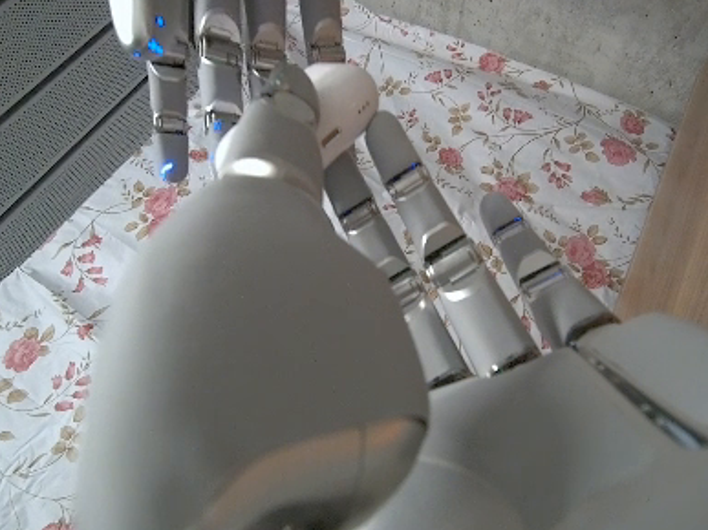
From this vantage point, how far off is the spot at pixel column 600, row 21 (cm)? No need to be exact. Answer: About 78 cm
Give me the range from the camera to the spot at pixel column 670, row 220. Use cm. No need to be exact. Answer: About 53 cm
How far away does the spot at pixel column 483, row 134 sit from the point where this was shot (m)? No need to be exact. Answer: About 0.78 m
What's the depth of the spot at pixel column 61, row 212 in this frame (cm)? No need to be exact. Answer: About 150 cm
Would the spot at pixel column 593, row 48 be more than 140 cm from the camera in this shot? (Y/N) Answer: N
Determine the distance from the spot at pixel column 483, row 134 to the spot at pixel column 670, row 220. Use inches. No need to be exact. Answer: About 14 in
